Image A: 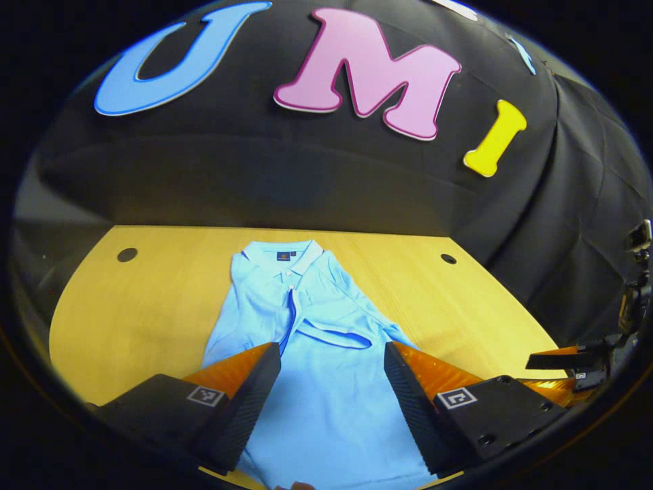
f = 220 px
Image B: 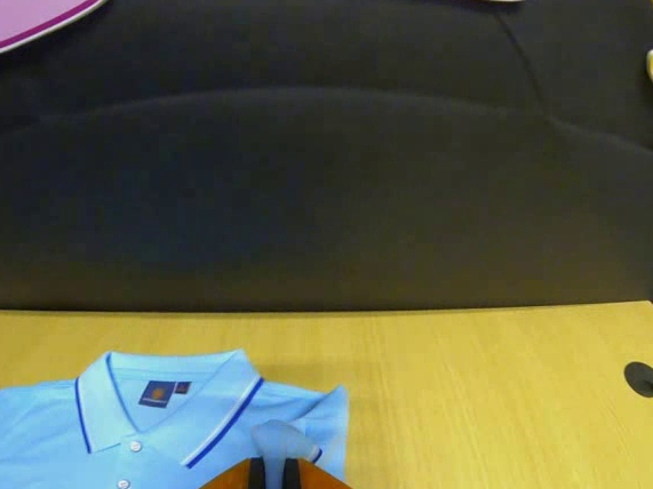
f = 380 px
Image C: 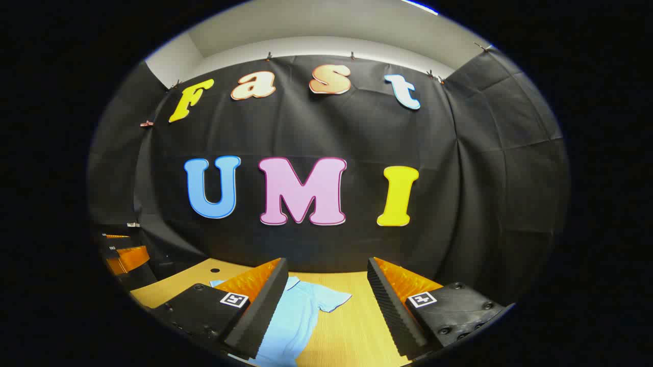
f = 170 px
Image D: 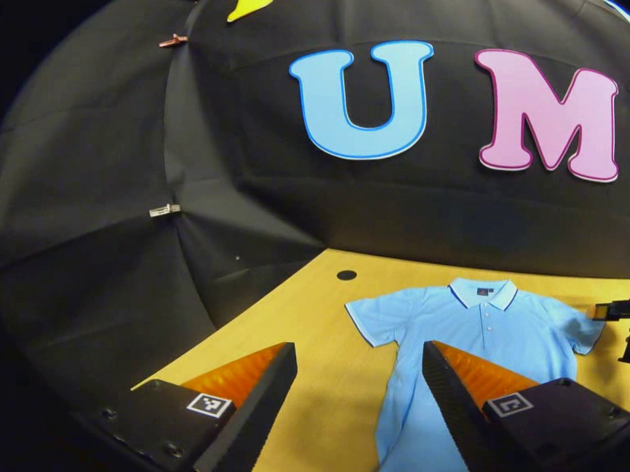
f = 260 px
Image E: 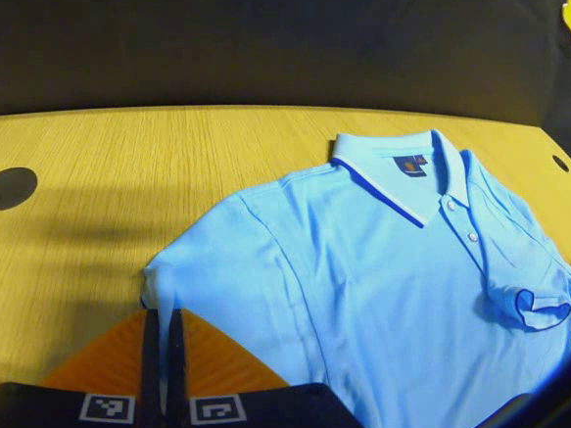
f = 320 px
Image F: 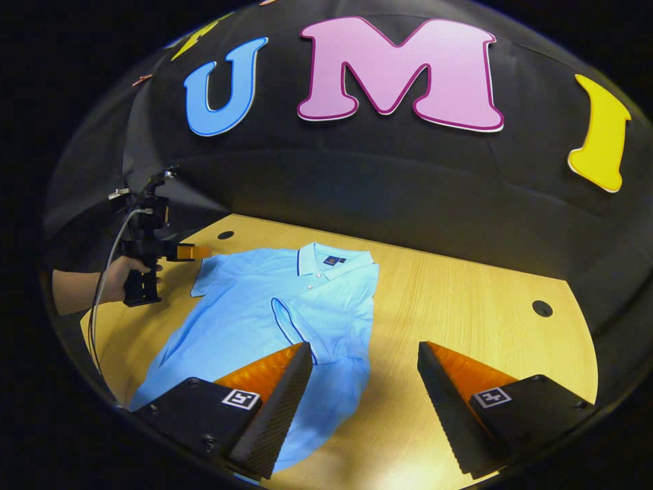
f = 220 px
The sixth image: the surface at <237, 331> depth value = 310 mm.
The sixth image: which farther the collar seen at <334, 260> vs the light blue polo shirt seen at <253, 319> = The collar.
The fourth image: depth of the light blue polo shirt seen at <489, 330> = 359 mm.
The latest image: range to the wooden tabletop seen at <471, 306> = 311 mm.
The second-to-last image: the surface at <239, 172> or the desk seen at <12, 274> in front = The desk seen at <12, 274>.
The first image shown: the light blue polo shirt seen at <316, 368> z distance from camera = 222 mm.
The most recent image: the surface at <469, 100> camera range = 209 mm.
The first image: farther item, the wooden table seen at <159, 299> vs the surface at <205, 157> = The surface at <205, 157>.
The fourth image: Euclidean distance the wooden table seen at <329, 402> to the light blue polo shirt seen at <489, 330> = 316 mm.
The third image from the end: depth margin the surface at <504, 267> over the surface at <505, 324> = 158 mm.
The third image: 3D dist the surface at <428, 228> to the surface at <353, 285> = 472 mm.
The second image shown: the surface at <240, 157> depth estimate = 232 mm.
